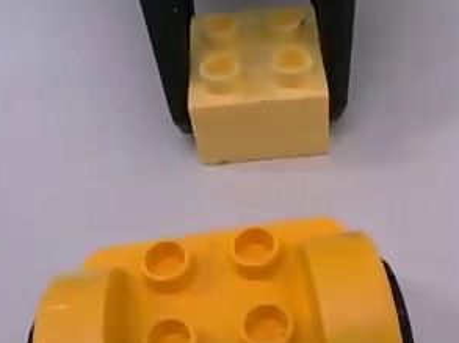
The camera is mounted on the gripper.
Planning a pinch grasp on the small block: how wide is it (millimeters)? 32
Say the depth of the small block. I need it in millimeters. 148
